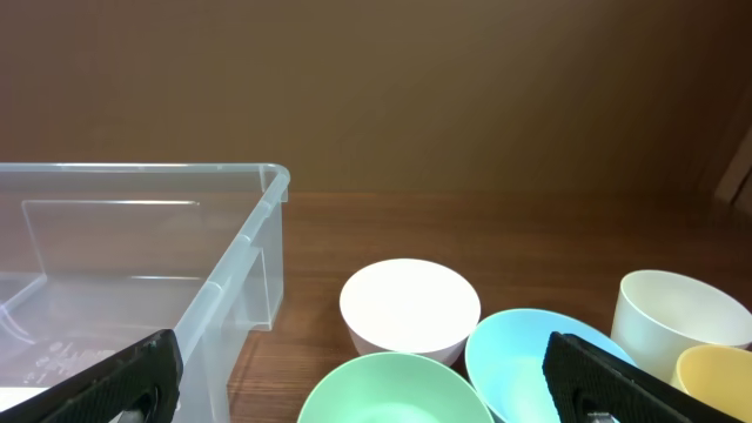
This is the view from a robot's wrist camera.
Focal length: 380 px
<question>Teleop check — nudging the hand 4 inches forward, would it still be short of the container @ [390, 387]? True or false?</question>
<answer>true</answer>
<question>How much farther forward along the gripper's pointing direction is the light blue bowl @ [505, 350] than the fingertips? Answer in inches.</question>
<answer>~6.6 inches</answer>
<question>In the wrist camera image, what side-to-side and up-down translation aligns the tool tip with the light blue bowl @ [505, 350]? Answer in inches.</question>
<answer>right 4.3 inches, down 6.6 inches</answer>
